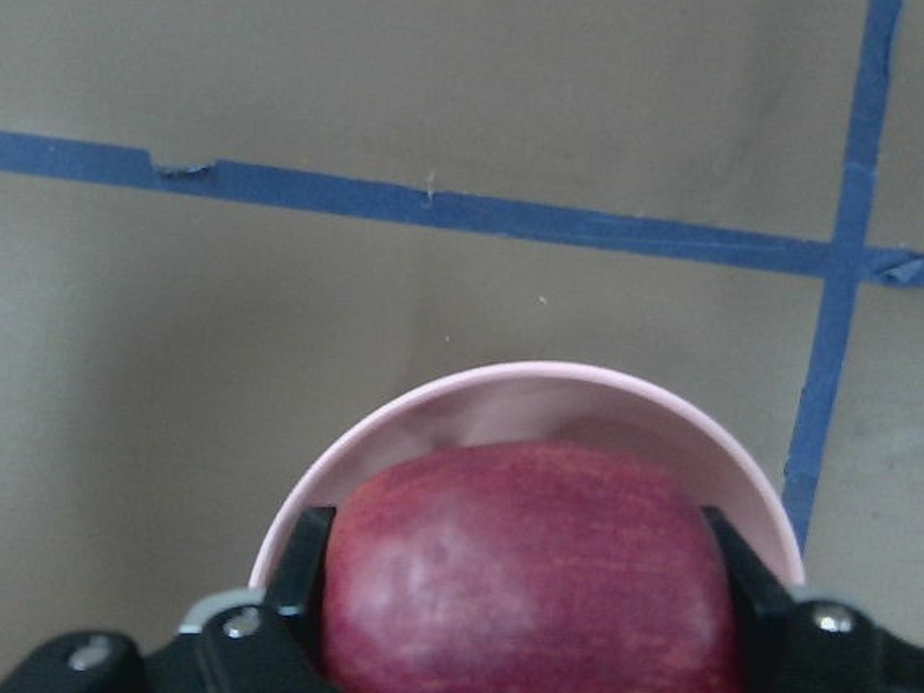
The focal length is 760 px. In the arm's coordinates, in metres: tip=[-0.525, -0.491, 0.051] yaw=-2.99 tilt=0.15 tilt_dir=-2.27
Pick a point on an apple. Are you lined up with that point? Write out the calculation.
Apple: at (529, 603)
Spot straight below the gripper: (508, 548)
Error right in the picture ~ -0.005 m (as if seen from straight overhead; perspective puts the point's pixel right of the landing spot)
Error up in the picture ~ 0.009 m (as if seen from straight overhead; perspective puts the point's pixel below the landing spot)
Picture right, in the arm's axes = (cos(yaw), sin(yaw)) = (cos(-2.99), sin(-2.99)) = (-0.989, -0.151)
Picture up, in the arm's axes = (-sin(yaw), cos(yaw)) = (0.151, -0.989)
Move = error right * picture right + error up * picture up = -0.005 * (-0.989, -0.151) + 0.009 * (0.151, -0.989) = (0.006, -0.008) m
Goal = tip + move = (-0.525, -0.491) + (0.006, -0.008) = (-0.519, -0.499) m
Length of the move = sqrt(0.006**2 + (-0.008)**2) = 0.010 m
Lined up (within 0.02 m)? 0.010 < 0.02, so yes
